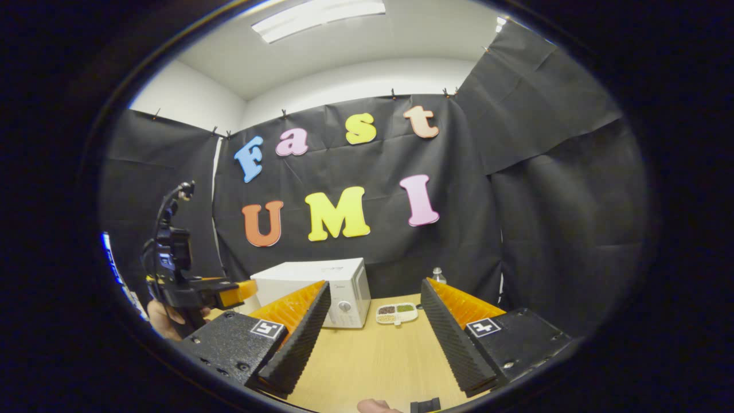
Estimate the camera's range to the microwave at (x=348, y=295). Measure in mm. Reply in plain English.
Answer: About 521 mm from the camera.
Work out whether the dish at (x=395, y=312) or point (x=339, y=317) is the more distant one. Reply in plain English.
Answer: I think the dish at (x=395, y=312).
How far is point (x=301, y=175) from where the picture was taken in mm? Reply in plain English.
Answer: Its depth is about 1005 mm.
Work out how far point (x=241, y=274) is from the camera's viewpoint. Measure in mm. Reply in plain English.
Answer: Close to 880 mm.
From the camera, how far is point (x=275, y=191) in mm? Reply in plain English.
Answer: Point (x=275, y=191) sits about 990 mm away.
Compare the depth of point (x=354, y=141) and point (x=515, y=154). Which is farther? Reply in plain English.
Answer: Point (x=354, y=141) is deeper.
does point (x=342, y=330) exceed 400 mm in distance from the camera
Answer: yes
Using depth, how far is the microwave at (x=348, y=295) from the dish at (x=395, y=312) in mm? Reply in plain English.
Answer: Roughly 245 mm in a straight line.
